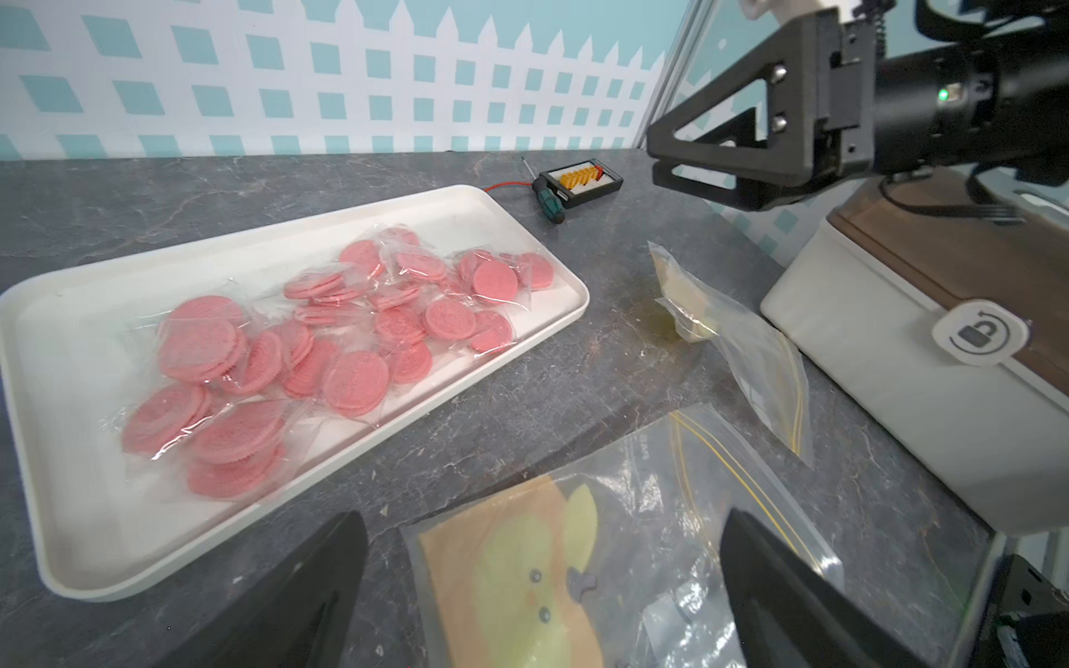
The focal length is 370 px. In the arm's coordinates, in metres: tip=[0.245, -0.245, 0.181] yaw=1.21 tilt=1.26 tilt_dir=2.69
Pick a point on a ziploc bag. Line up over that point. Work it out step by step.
Ziploc bag: at (607, 549)
Spot straight below the gripper: (459, 637)
Error right in the picture ≈ 0.095 m
Error up in the picture ≈ 0.049 m
Picture right, in the arm's axes = (cos(yaw), sin(yaw)) = (cos(1.21), sin(1.21)) = (0.353, 0.936)
Picture up, in the arm's axes = (-sin(yaw), cos(yaw)) = (-0.936, 0.353)
Move = error right * picture right + error up * picture up = 0.095 * (0.353, 0.936) + 0.049 * (-0.936, 0.353) = (-0.012, 0.106) m
Goal = tip + move = (0.245, -0.245) + (-0.012, 0.106) = (0.233, -0.139) m
Length of the move = sqrt((-0.012)^2 + 0.106^2) = 0.107 m
Already lined up (within 0.02 m)? 0.107 >= 0.02, so no
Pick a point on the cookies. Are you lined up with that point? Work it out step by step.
Cookies: at (357, 383)
Spot straight below the gripper: (459, 637)
Error right in the picture ≈ -0.094 m
Error up in the picture ≈ 0.126 m
Picture right, in the arm's axes = (cos(yaw), sin(yaw)) = (cos(1.21), sin(1.21)) = (0.353, 0.936)
Picture up, in the arm's axes = (-sin(yaw), cos(yaw)) = (-0.936, 0.353)
Move = error right * picture right + error up * picture up = -0.094 * (0.353, 0.936) + 0.126 * (-0.936, 0.353) = (-0.151, -0.044) m
Goal = tip + move = (0.245, -0.245) + (-0.151, -0.044) = (0.094, -0.289) m
Length of the move = sqrt((-0.151)^2 + (-0.044)^2) = 0.157 m
Lined up (within 0.02 m)? 0.157 >= 0.02, so no
